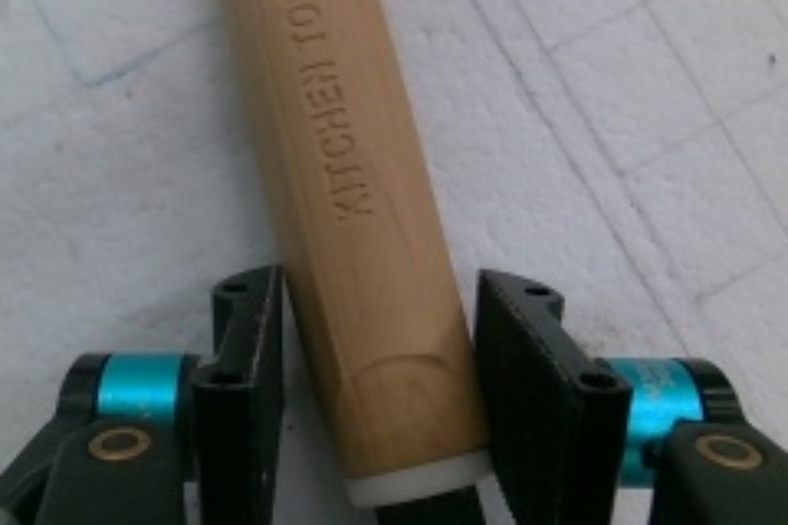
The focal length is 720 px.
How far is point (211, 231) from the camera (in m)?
0.111
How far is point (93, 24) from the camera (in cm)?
11.5
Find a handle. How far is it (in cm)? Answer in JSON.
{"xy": [349, 188], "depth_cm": 8.3}
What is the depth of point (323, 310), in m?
0.085
